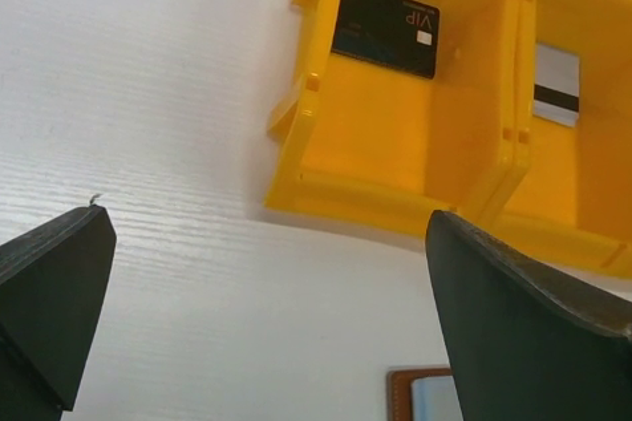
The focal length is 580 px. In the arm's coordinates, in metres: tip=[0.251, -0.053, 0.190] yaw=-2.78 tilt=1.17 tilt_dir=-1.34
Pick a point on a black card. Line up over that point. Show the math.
Black card: at (384, 35)
Going straight down, the gripper lands at: (188, 267)
Offset right in the picture ≈ 0.122 m
Offset up in the picture ≈ 0.155 m
Picture right, in the arm's axes = (cos(yaw), sin(yaw)) = (cos(-2.78), sin(-2.78)) = (-0.935, -0.354)
Picture up, in the arm's axes = (-sin(yaw), cos(yaw)) = (0.354, -0.935)
Move = offset right × picture right + offset up × picture up = 0.122 × (-0.935, -0.354) + 0.155 × (0.354, -0.935) = (-0.059, -0.188) m
New position = tip + move = (0.251, -0.053) + (-0.059, -0.188) = (0.192, -0.241) m
Distance to move = √((-0.059)² + (-0.188)²) = 0.197 m
Lined up already (within 0.02 m)? 0.197 ≥ 0.02, so no
